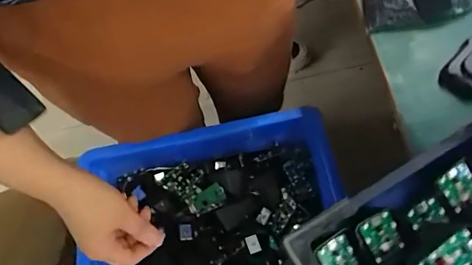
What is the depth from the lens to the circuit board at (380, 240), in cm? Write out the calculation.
Opposite edges: (369, 217), (392, 252)
Physical span parallel to the image plane ≈ 3.9 cm
Span in pixels = √((392 - 369)² + (252 - 217)²) = 42 px
Focal length ≈ 400 px
Distance from the camera = focal length × physical span / span in pixels = 400 × 3.9 / 42 = 37.1 cm
